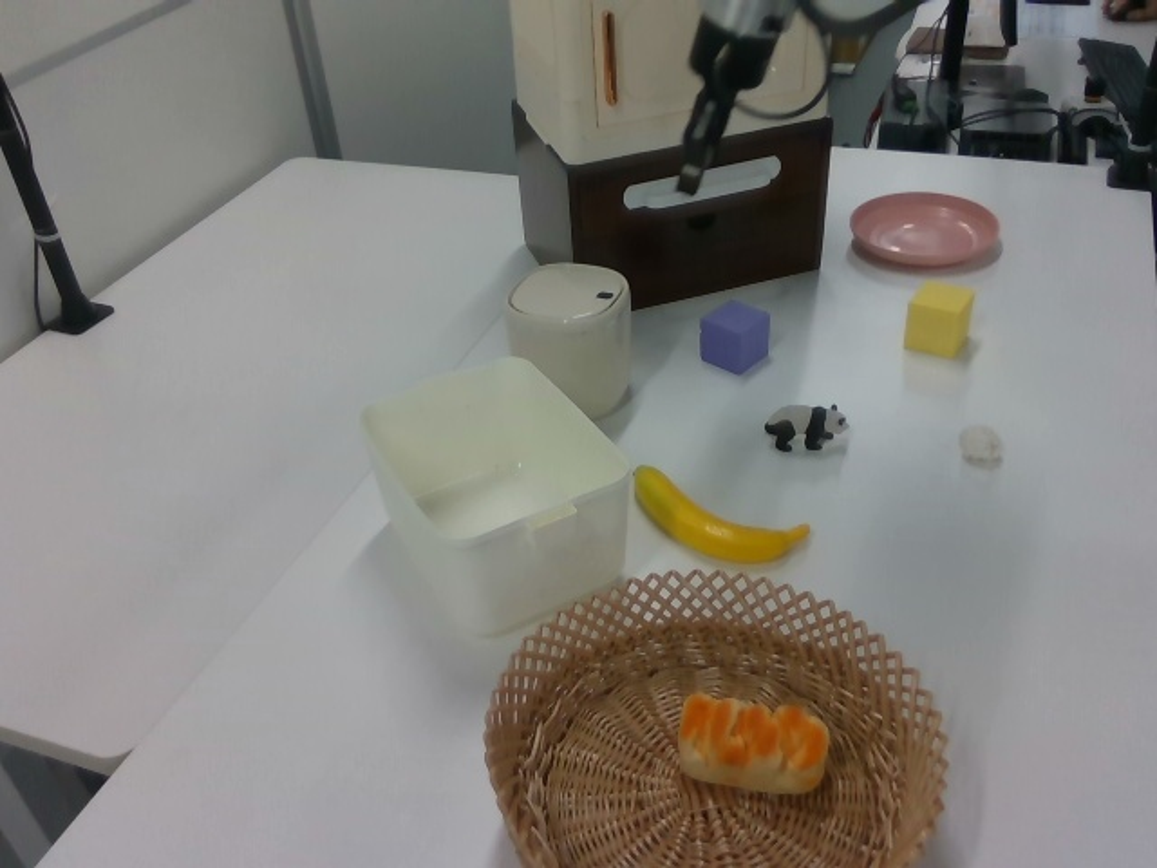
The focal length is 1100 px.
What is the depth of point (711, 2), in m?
0.967
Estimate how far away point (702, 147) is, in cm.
103.2
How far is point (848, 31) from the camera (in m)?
0.863
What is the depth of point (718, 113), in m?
1.023
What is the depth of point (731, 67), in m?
0.996
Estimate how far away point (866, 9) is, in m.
0.836
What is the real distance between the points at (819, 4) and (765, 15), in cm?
11.8
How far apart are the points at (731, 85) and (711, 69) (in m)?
0.023
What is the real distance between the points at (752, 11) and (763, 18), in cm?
1.2
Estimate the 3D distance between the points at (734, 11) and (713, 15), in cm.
2.2
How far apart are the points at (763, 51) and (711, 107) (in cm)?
6.8
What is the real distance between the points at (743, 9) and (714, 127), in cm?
12.1
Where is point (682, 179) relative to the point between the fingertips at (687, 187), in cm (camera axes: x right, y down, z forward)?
-0.7, -0.3, -1.9
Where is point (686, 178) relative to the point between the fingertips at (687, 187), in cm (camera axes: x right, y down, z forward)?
-0.4, -0.4, -2.2
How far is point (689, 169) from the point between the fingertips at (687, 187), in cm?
3.2
